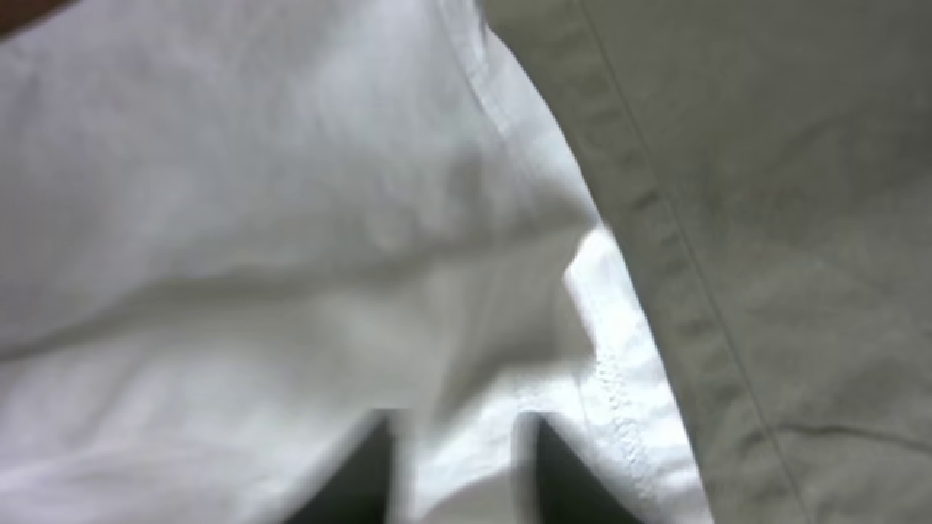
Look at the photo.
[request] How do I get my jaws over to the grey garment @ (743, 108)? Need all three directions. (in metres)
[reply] 0.085 m right / 0.054 m up / 0.078 m forward
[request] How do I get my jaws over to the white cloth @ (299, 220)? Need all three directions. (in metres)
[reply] 0.060 m left / 0.012 m up / 0.092 m forward
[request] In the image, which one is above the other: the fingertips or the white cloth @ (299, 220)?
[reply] the white cloth @ (299, 220)
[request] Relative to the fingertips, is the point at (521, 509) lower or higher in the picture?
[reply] lower
